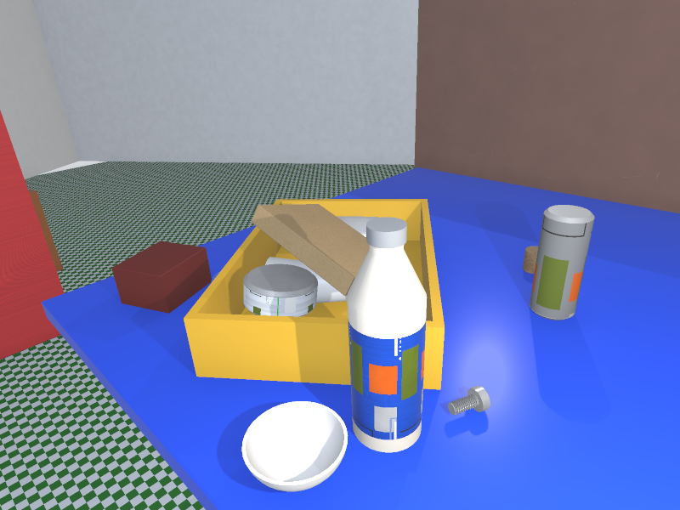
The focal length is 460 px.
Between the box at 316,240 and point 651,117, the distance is 71.7 cm.
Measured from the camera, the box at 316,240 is 52.6 cm away.
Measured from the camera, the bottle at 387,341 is 34.3 cm away.
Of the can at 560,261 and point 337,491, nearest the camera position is point 337,491.
